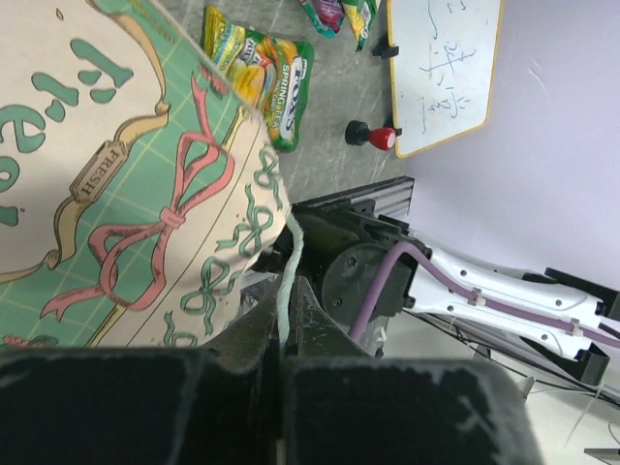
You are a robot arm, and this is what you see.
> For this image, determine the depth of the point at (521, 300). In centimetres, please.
It's 33.3 centimetres away.
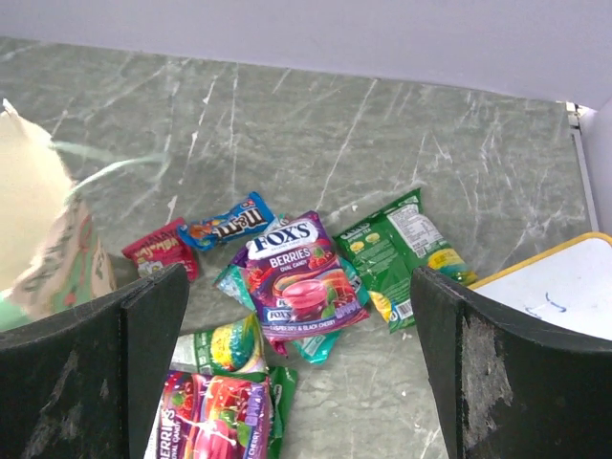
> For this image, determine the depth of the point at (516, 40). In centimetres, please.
It's 55.1 centimetres away.
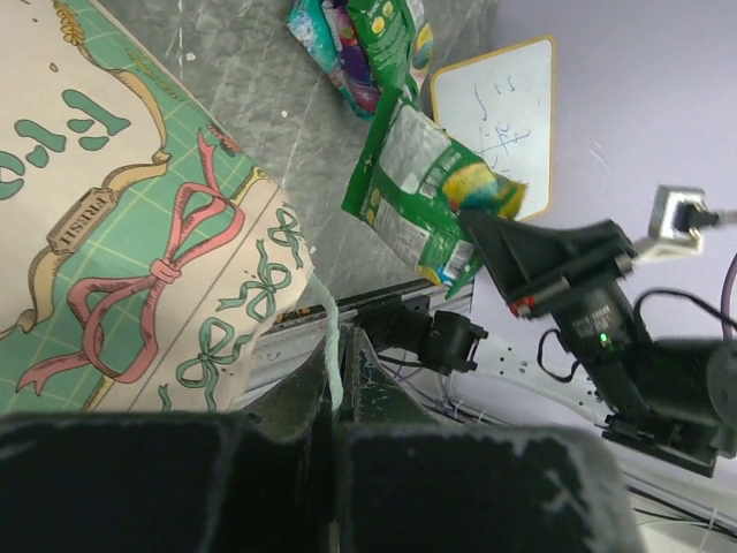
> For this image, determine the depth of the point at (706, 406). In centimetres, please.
It's 27.7 centimetres away.
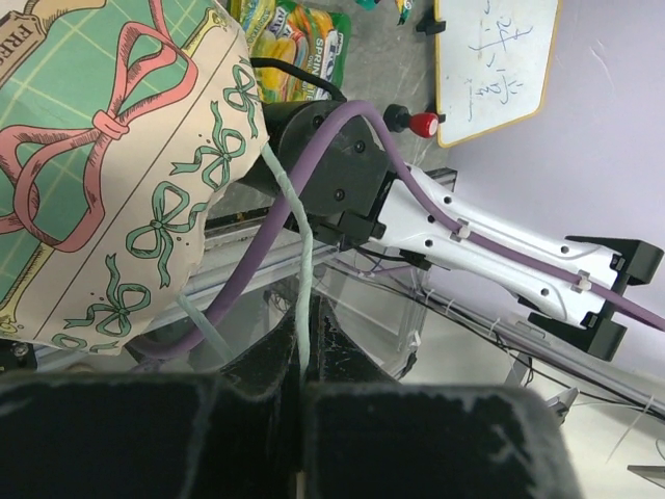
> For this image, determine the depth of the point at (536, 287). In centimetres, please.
It's 29.8 centimetres away.
